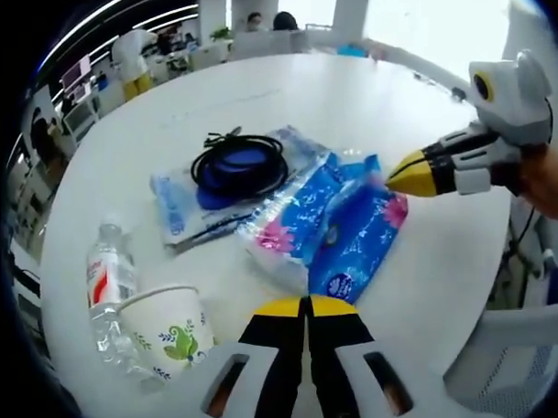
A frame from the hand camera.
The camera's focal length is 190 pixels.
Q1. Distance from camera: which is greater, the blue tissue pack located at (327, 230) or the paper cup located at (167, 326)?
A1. the blue tissue pack

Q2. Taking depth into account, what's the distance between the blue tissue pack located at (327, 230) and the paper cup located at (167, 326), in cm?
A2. 13.0 cm

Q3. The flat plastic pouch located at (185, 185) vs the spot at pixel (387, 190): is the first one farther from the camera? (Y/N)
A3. Y

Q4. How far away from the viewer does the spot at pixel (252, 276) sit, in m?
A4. 0.166 m

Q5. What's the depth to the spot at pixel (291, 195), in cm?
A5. 17.0 cm

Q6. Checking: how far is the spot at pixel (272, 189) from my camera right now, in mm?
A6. 213 mm

